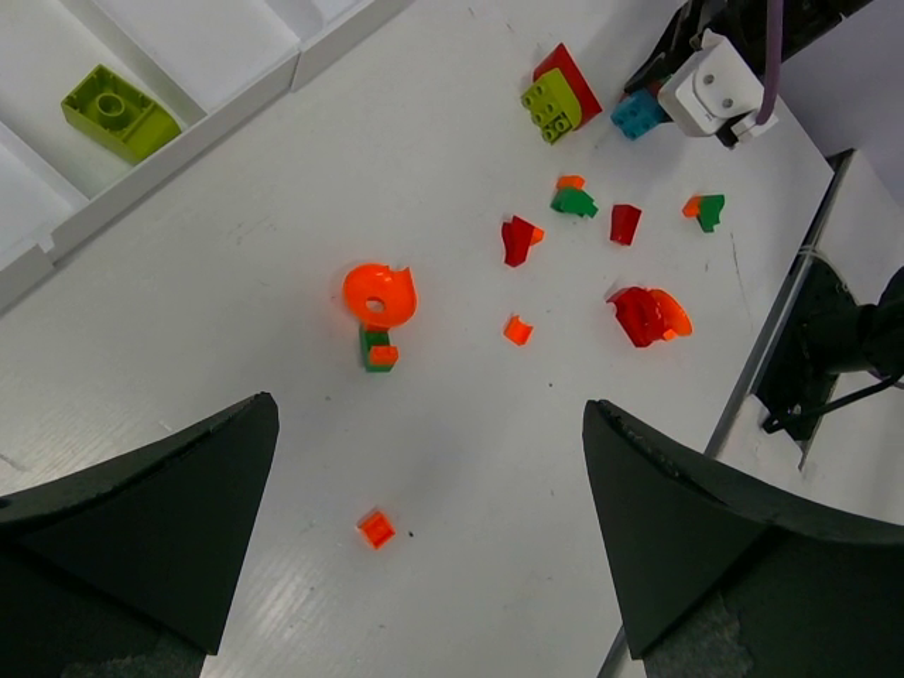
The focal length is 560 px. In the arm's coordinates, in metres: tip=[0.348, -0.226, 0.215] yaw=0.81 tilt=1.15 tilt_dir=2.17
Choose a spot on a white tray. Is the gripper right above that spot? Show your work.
White tray: at (184, 133)
Where the gripper would land: (296, 439)
Gap right in the image ≈ -0.078 m
Gap up in the image ≈ 0.155 m
Image right, in the arm's axes = (cos(yaw), sin(yaw)) = (cos(0.81), sin(0.81)) = (0.689, 0.724)
Image up, in the arm's axes = (-sin(yaw), cos(yaw)) = (-0.724, 0.689)
Move = gap right · image right + gap up · image up = -0.078 · (0.689, 0.724) + 0.155 · (-0.724, 0.689) = (-0.166, 0.050) m
Target = tip + move = (0.348, -0.226) + (-0.166, 0.050) = (0.182, -0.176) m
Length of the move = √((-0.166)² + 0.050²) = 0.173 m
Lined up (within 0.02 m)? 0.173 ≥ 0.02, so no
